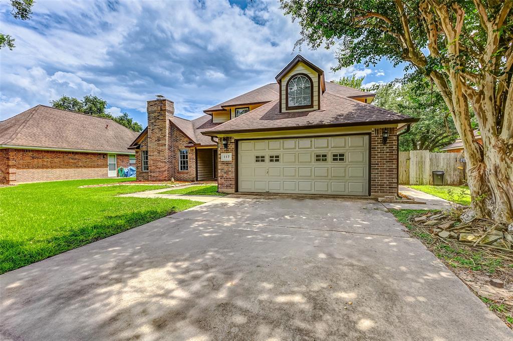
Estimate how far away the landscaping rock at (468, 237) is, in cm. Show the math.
Edge pixels: (459, 236), (478, 237)
Actual size ≈ 34.9 cm
Size in pixels = √((478 − 459)² + (237 − 236)²) = 19 px
Focal length ≈ 220 px
Depth = focal length × actual size / size in pixels = 220 × 34.9 / 19 = 404.1 cm
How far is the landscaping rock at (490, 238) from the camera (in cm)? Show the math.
Edge pixels: (480, 243), (501, 231)
Actual size ≈ 41.9 cm
Size in pixels = √((501 − 480)² + (243 − 231)²) = 24 px
Depth = focal length × actual size / size in pixels = 220 × 41.9 / 24 = 384.1 cm
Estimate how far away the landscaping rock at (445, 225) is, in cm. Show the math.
Edge pixels: (438, 227), (455, 221)
Actual size ≈ 35.8 cm
Size in pixels = √((455 − 438)² + (227 − 221)²) = 18 px
Depth = focal length × actual size / size in pixels = 220 × 35.8 / 18 = 437.6 cm
